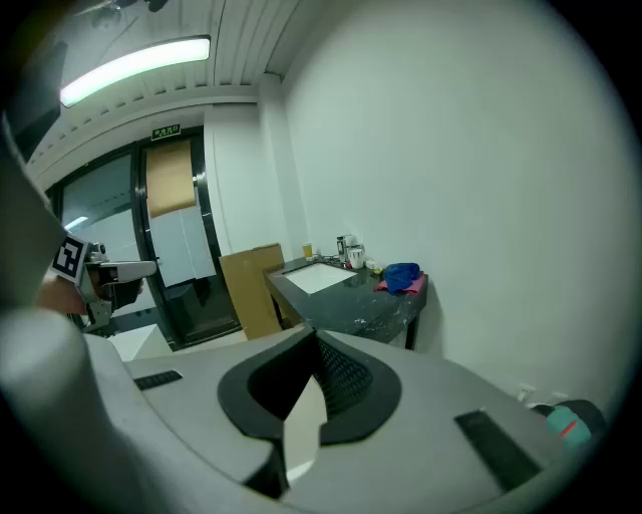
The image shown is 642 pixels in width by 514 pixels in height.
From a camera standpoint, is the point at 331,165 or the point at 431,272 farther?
the point at 331,165

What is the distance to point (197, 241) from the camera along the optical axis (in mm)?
1489

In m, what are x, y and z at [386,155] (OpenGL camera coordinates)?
(0.317, 0.458, -0.572)

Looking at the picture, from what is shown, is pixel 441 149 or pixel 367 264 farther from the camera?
pixel 367 264

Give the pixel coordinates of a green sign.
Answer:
(165, 133)

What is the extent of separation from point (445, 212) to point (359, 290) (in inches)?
17.39

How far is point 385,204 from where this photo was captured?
666 millimetres

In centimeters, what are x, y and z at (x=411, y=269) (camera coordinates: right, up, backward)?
(36.9, -4.8, -52.8)

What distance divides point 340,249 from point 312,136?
872mm

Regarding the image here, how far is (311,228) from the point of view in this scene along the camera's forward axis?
1354mm

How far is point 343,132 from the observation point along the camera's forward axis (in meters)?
0.720

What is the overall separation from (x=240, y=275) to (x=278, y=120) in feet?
5.140

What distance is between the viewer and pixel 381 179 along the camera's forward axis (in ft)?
2.097

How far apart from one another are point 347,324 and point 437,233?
486mm

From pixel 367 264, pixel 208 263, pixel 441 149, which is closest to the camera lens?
pixel 441 149

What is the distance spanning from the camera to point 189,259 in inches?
57.68

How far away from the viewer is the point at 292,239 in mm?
1353

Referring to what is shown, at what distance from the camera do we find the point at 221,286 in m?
1.683
